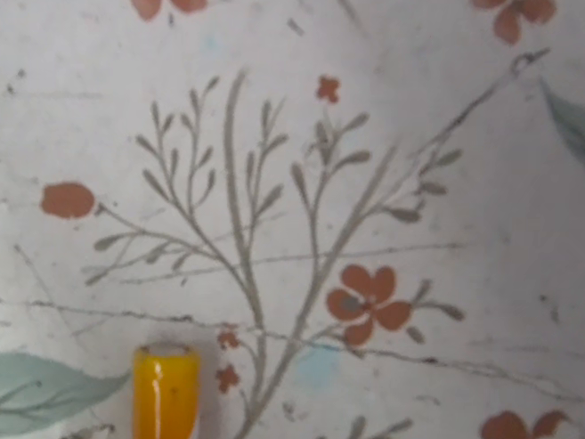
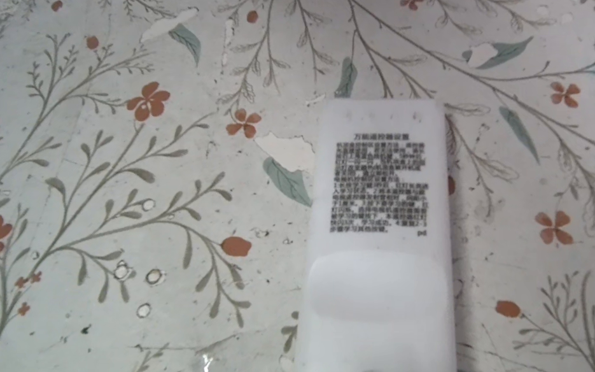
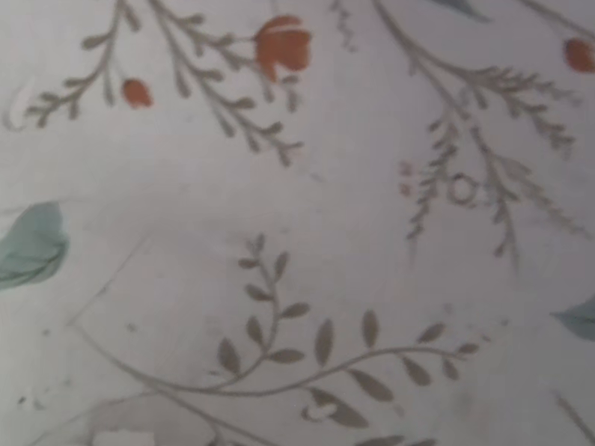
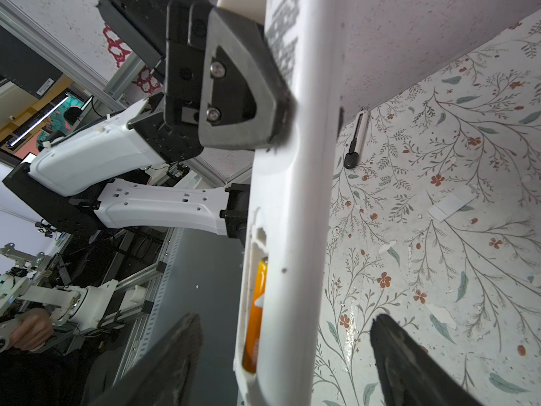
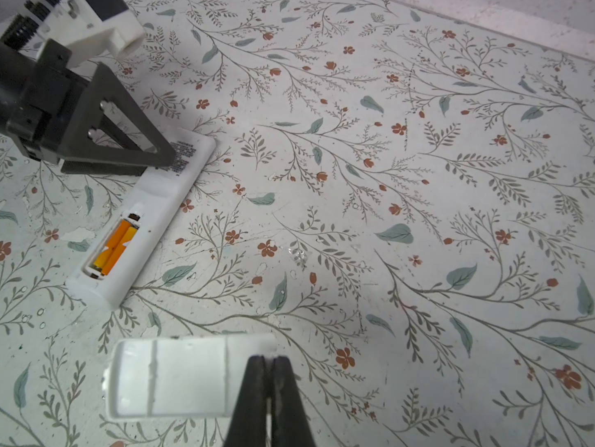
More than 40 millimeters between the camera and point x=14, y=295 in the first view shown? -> yep
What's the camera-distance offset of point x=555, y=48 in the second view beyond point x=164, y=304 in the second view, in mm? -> 27 millimeters
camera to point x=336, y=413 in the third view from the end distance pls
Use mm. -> 109 millimeters
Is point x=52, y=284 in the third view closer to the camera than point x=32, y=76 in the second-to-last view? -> yep
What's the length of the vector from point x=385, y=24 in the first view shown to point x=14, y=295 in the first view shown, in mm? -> 70 millimeters
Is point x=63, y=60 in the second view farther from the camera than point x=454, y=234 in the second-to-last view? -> nope
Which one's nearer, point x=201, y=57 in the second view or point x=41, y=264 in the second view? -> point x=41, y=264 in the second view
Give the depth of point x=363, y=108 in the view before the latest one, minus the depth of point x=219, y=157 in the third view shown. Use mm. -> 427 millimeters
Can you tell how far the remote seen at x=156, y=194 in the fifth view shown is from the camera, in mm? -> 249 millimeters
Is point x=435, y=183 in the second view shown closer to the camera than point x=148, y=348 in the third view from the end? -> nope
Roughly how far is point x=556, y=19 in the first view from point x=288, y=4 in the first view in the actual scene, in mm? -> 42 millimeters
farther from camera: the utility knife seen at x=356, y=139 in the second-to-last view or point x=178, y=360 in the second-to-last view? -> the utility knife seen at x=356, y=139 in the second-to-last view
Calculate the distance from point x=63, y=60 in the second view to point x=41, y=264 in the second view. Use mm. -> 100 millimeters
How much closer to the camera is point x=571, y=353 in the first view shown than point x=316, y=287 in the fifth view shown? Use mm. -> 136 millimeters
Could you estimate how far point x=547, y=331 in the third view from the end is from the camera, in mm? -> 126 millimeters
